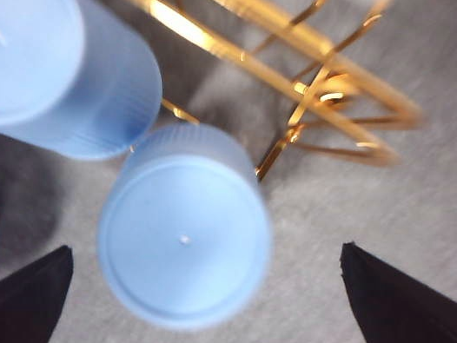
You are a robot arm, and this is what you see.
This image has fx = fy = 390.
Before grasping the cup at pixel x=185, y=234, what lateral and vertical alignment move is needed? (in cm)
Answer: Left 0.8 cm, up 0.6 cm
